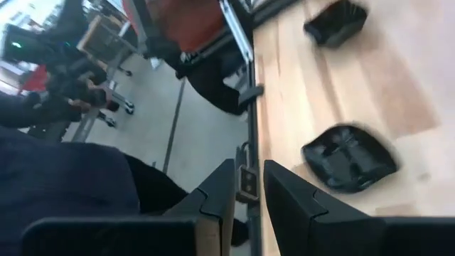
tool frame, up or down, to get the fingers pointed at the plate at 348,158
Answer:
Down.
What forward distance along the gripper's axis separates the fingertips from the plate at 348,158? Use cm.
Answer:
16 centimetres forward.
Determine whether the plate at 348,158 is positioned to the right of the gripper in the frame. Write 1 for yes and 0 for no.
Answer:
1
